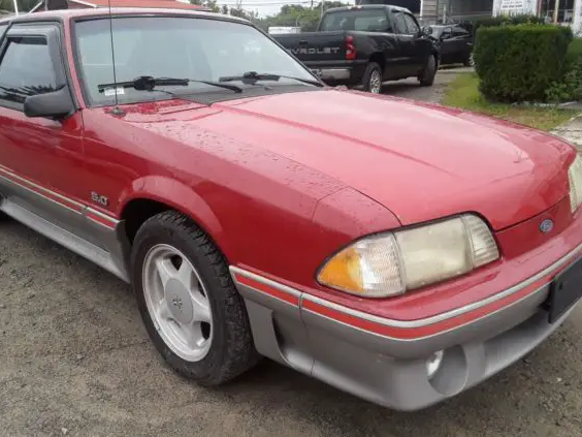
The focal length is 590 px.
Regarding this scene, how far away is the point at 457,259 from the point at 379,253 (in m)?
0.29

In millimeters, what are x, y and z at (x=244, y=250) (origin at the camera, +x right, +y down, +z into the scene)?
(-165, 113, 2076)

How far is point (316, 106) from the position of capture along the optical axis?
293 cm

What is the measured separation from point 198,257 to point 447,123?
130 centimetres

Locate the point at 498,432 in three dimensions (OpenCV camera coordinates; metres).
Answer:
(0.78, 0.80, 2.23)

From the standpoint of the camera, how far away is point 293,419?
2.33 meters

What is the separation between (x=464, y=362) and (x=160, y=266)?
1335 mm

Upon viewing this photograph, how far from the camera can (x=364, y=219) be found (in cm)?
180

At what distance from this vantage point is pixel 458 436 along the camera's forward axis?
2.21 metres

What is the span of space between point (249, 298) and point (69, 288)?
187 centimetres

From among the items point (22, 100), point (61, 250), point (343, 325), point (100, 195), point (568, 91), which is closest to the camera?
point (343, 325)

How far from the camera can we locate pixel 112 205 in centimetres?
269

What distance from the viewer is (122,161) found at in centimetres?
257

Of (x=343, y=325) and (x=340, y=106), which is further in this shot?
(x=340, y=106)

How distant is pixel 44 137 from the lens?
10.1 ft

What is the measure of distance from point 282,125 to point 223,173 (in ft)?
1.66

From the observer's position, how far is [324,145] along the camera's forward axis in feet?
7.50

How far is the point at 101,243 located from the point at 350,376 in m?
1.56

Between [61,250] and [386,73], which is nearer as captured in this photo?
[61,250]

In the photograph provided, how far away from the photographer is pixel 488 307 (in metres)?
1.87

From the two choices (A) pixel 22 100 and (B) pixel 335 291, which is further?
(A) pixel 22 100

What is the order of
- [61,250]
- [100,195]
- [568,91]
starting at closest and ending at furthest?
[100,195]
[61,250]
[568,91]

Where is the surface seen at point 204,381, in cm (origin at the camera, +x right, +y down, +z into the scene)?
(-36, 68, 246)
